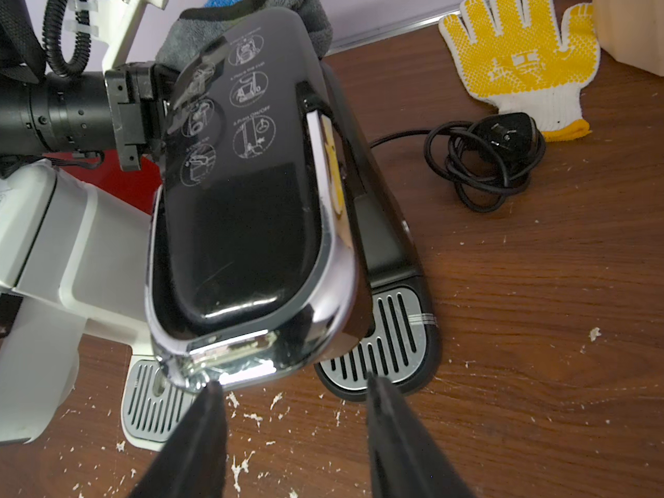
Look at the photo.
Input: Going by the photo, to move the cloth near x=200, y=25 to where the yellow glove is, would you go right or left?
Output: Right.
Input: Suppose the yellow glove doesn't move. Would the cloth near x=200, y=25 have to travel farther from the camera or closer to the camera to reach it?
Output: Farther.
